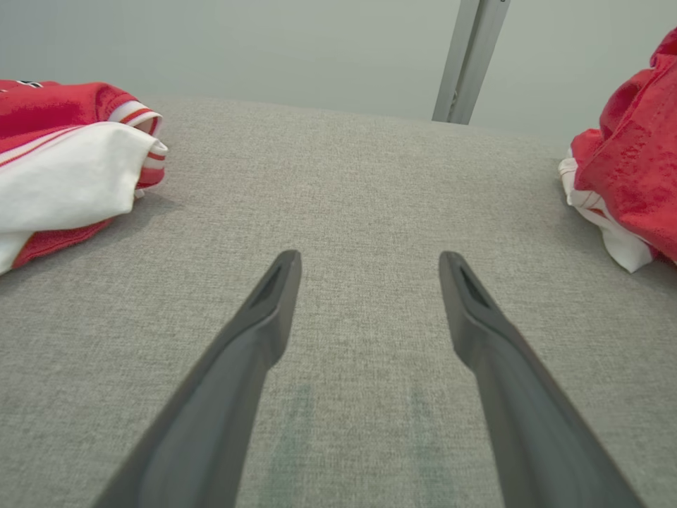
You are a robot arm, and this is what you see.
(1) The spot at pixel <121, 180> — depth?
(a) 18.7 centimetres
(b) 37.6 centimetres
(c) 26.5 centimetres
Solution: (a) 18.7 centimetres
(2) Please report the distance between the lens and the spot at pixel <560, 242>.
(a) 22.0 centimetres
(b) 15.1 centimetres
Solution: (a) 22.0 centimetres
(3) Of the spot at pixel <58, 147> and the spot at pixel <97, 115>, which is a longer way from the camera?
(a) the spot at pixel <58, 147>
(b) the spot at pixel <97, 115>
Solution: (b) the spot at pixel <97, 115>
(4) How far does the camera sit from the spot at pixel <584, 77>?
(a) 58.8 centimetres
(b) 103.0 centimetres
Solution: (a) 58.8 centimetres
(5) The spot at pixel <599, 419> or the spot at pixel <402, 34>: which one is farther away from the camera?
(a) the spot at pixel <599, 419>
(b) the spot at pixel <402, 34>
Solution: (b) the spot at pixel <402, 34>
